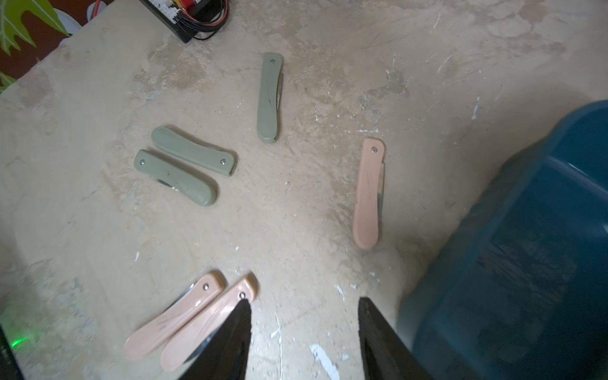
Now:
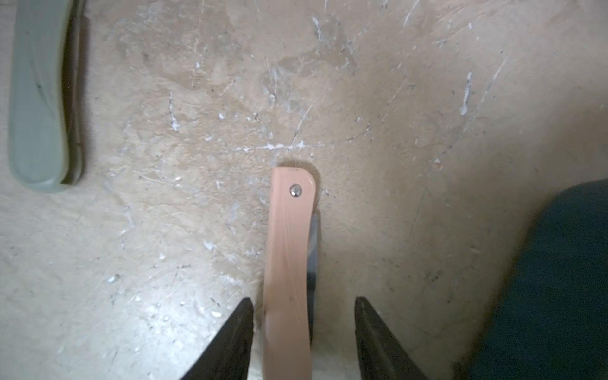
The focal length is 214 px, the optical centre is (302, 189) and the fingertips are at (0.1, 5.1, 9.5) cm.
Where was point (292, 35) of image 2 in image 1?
[375, 79]
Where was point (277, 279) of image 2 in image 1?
[363, 189]
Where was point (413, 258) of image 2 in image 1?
[438, 193]
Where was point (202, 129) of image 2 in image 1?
[329, 121]
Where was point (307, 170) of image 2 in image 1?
[380, 141]
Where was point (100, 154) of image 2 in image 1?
[284, 130]
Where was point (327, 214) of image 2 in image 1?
[389, 165]
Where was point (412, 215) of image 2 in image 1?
[438, 171]
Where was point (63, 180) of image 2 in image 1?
[274, 137]
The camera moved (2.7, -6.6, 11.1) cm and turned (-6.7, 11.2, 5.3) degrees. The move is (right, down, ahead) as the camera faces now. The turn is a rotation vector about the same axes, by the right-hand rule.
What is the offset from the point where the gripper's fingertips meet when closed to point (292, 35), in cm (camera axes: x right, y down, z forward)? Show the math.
Match in image 1: (375, 79)
Lens distortion: small
With the camera's turn undone = (375, 79) rotated by (6.7, -11.2, -5.3) degrees = (322, 46)
Disparity in x = 322 - 292 = 30 px
Pixels from centre = 322 - 302 = 20 px
Depth = (focal length * move right - pixels from centre * move ahead) / disparity = (214 * 2.7 - 20 * 11.1) / 30 = (577.8 - 222) / 30 = 355.8 / 30 = 11.9 cm
Right of the camera ~ -0.5 cm
Down from the camera ~ -8.0 cm
Offset = (right, down, depth) - fingertips = (-0.5, -8.0, 11.9) - (0.1, 5.1, 9.5) = (-0.6, -13.1, 2.4) cm
Would closing now pinch that exact spot? no
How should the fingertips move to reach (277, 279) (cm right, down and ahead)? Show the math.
Match in image 1: (363, 189)
Lens distortion: small
With the camera's turn undone = (363, 189) rotated by (6.7, -11.2, -5.3) degrees = (319, 161)
Disparity in y = 161 - 279 = -118 px
Pixels from centre = 161 - 189 = -28 px
Depth = (focal length * move down - pixels from centre * move ahead) / disparity = (214 * (-6.6) - (-28) * 11.1) / (-118) = (-1412.4 - (-310.8)) / (-118) = -1101.6 / (-118) = 9.3 cm
Right of the camera ~ -1.1 cm
Down from the camera ~ 3.7 cm
Offset = (right, down, depth) - fingertips = (-1.1, 3.7, 9.3) - (0.1, 5.1, 9.5) = (-1.2, -1.4, -0.2) cm
Would closing now pinch that exact spot? maybe
